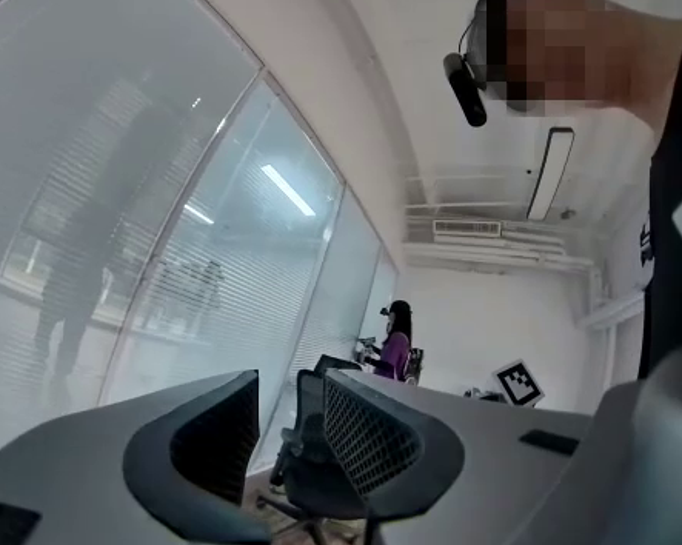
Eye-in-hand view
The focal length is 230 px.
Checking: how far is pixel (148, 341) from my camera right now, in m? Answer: around 0.649 meters
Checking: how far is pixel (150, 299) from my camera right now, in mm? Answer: around 644 millimeters
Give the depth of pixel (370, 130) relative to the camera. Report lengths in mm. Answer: around 2119 millimeters
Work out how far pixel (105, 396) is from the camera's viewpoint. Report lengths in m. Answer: around 0.503 meters
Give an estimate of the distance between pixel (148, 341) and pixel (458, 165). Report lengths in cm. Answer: around 313.6 centimeters
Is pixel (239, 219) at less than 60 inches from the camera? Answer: yes
